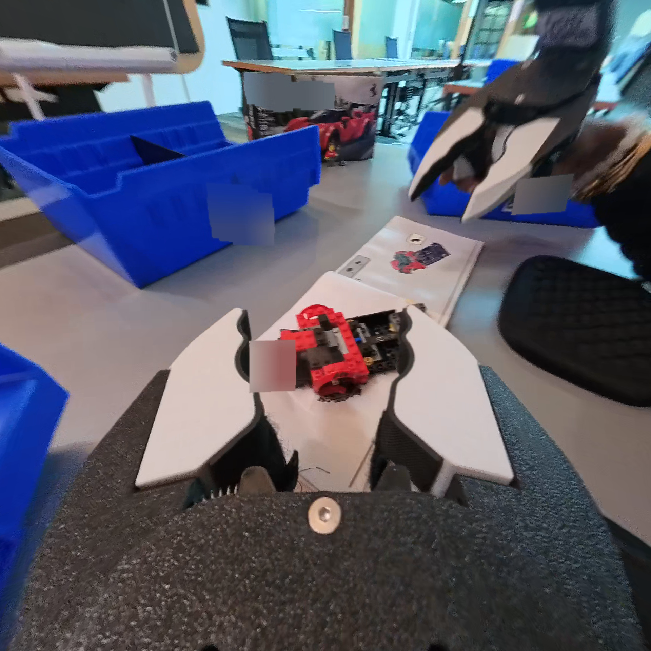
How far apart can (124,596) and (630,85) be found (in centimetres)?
285.1

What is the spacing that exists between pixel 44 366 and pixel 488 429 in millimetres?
281

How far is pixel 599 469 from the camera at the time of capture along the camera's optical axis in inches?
6.63

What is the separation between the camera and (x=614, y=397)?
0.202 meters

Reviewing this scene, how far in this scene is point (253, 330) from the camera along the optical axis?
0.780 ft

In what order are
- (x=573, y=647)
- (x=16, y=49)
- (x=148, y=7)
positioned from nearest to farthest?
(x=573, y=647)
(x=16, y=49)
(x=148, y=7)

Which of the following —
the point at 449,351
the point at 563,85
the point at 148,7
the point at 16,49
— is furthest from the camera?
the point at 148,7

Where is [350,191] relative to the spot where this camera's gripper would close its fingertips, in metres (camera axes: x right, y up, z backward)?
(0.044, 0.229, -0.341)

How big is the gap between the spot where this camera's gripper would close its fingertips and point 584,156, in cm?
29.6

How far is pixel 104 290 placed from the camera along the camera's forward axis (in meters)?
0.264

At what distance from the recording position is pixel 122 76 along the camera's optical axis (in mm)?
1177

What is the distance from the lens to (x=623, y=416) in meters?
0.195

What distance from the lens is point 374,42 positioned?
4022mm

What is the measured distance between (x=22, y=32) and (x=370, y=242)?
422 mm

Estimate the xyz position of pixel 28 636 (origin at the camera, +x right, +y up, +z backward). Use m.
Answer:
(-0.044, -0.046, -0.041)

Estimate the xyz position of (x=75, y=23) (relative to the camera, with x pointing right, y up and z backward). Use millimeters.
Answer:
(-279, 338, -305)

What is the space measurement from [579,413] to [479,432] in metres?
0.195

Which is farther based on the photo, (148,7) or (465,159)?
(148,7)

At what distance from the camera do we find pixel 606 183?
25.7 centimetres

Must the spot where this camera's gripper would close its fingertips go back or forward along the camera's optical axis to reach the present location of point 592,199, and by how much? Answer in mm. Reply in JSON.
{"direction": "forward", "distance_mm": 134}

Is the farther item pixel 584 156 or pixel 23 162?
pixel 584 156

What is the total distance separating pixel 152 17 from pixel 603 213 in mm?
591

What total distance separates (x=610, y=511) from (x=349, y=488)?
0.480 ft

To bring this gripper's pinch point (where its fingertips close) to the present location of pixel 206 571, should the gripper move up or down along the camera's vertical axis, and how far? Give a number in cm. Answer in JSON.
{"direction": "down", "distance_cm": 4.8}

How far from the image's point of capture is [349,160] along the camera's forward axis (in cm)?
61.6

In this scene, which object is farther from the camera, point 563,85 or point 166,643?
point 563,85

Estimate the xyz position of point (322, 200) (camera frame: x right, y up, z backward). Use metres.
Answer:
(-0.004, 0.206, -0.450)
